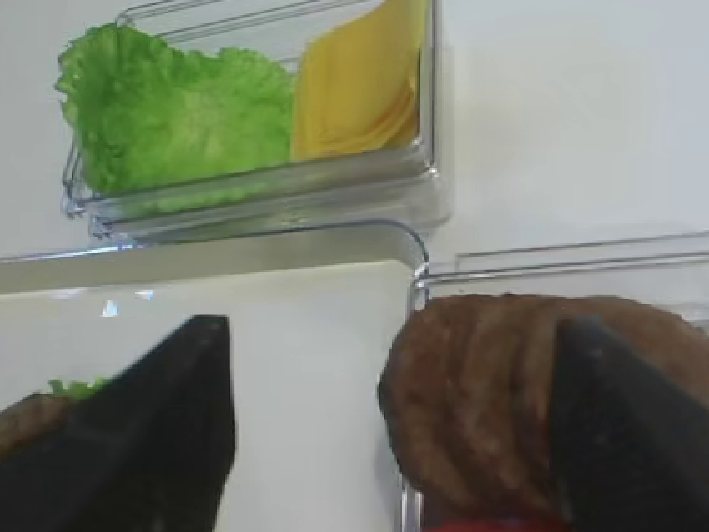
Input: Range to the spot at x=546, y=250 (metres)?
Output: 0.379 m
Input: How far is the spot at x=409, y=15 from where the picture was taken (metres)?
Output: 0.404 m
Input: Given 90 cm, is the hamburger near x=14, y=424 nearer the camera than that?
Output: Yes
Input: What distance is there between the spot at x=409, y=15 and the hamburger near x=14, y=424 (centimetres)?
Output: 27.4 cm
